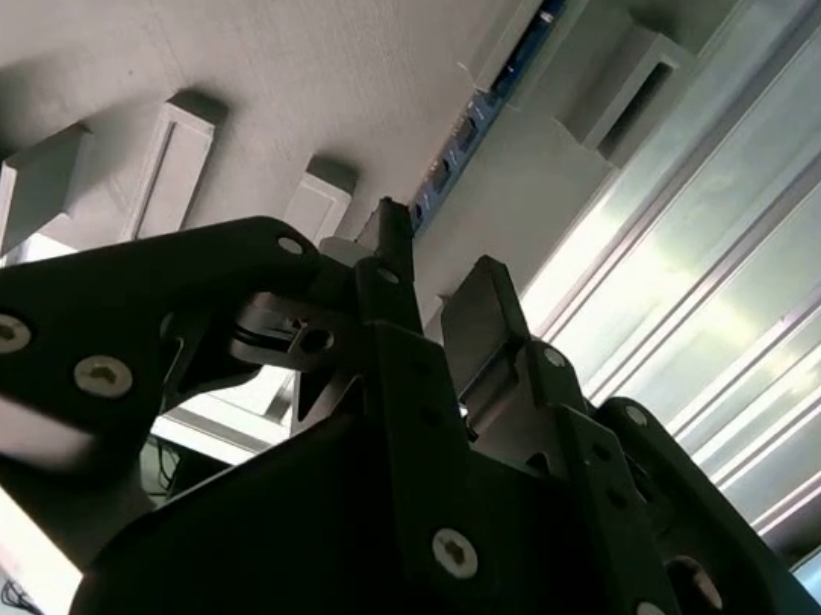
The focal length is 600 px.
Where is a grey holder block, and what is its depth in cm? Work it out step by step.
Location: (191, 117)
Endpoints: (144, 161), (199, 182)
Apparent size = √((199 − 144)² + (182 − 161)²) = 59 px
True size ≈ 1.8 cm
Depth = focal length × true size ÷ apparent size = 600 × 1.8 ÷ 59 = 18.3 cm
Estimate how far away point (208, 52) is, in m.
0.18
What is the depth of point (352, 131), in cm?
19.5
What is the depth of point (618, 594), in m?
0.07
